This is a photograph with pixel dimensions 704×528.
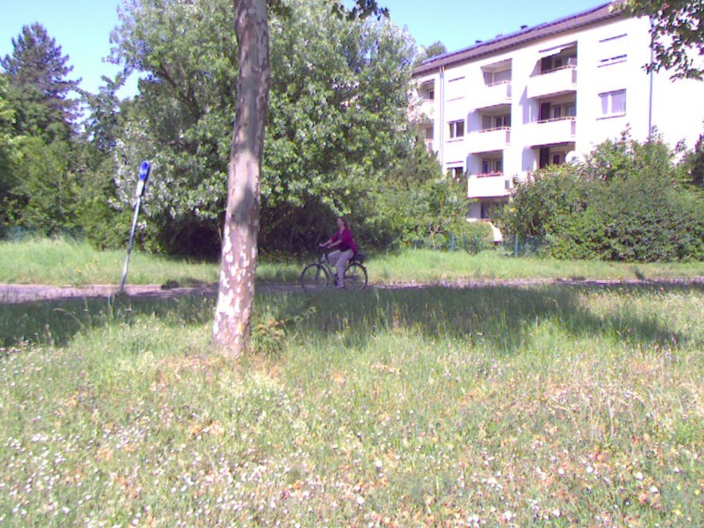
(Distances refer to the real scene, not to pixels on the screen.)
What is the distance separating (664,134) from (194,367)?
37333mm

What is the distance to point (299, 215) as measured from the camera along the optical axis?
31382 millimetres

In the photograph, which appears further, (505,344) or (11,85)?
(11,85)

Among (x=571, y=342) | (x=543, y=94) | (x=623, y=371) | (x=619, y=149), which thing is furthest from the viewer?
(x=543, y=94)

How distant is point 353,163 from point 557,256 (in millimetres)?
10489

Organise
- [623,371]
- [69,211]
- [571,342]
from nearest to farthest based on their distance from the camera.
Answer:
[623,371] < [571,342] < [69,211]

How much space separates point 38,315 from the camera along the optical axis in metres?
11.5

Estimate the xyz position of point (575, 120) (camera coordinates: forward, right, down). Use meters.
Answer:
(43.89, 12.31, -7.69)

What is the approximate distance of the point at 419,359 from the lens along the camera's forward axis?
26.7 ft

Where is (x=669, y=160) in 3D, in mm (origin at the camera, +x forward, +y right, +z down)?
(34735, 13823, -4329)

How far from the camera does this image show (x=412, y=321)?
448 inches

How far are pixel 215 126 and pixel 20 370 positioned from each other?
54.8 feet

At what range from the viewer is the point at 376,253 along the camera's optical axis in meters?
28.7

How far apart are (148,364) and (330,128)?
1725 centimetres

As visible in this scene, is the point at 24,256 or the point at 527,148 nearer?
the point at 24,256

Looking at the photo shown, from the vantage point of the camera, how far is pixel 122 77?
29242 millimetres

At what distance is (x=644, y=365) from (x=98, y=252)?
2027 cm

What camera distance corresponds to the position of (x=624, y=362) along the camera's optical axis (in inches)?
316

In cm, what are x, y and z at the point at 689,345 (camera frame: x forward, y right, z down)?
(910, 383, 90)

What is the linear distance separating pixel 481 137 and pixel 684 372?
44.0m

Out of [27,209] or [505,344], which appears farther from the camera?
[27,209]

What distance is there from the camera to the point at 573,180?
32170 mm

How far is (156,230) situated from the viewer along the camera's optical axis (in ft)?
95.5
